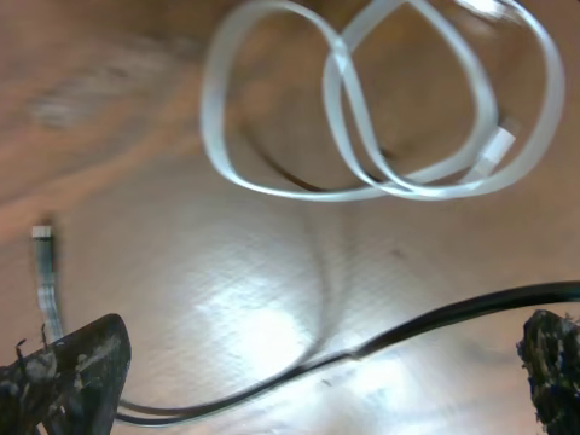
What's the range from the camera to the spot at (556,75)?
[A] 20 cm [B] 62 cm [C] 35 cm
A

the depth at the spot at (347,29)?
[A] 9 cm [B] 13 cm [C] 19 cm
C

The spot at (40,277): less than 10 cm from camera?
[A] No [B] Yes
A

How much farther into the scene does the spot at (578,191) lie than the spot at (551,412)?
[A] 3 cm [B] 14 cm [C] 7 cm [D] 2 cm
B

In this picture, how far from the camera is the spot at (42,253)?
[A] 9 cm [B] 6 cm [C] 21 cm [D] 14 cm
C

I need the actual distance from the spot at (42,253) to the spot at (347,29), not the on-screen one.
[A] 72 cm [B] 10 cm [C] 19 cm [D] 37 cm
C

From where this photo was taken, how far away is the spot at (450,326)?
[A] 24 cm [B] 37 cm [C] 15 cm [D] 57 cm
A

